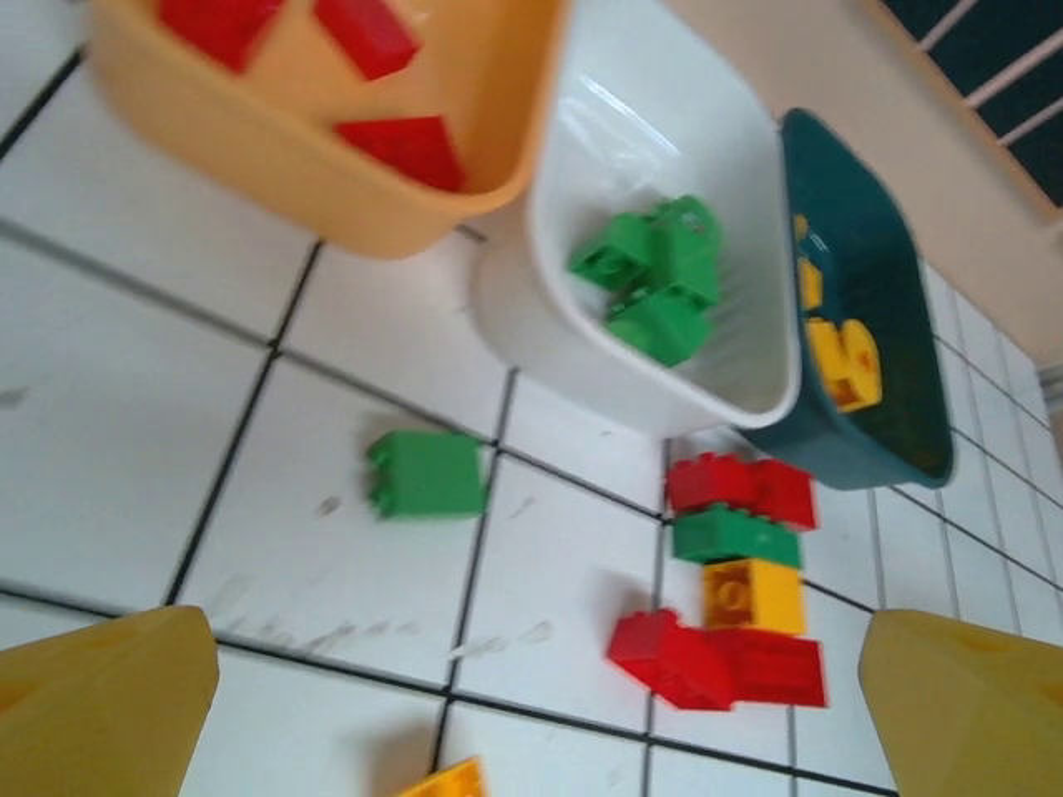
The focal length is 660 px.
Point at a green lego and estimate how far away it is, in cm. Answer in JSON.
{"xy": [426, 472], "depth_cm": 24.3}
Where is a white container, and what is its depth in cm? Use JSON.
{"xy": [655, 120], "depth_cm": 42.0}
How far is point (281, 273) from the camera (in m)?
0.252
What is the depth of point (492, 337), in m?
0.297
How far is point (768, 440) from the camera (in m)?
0.371
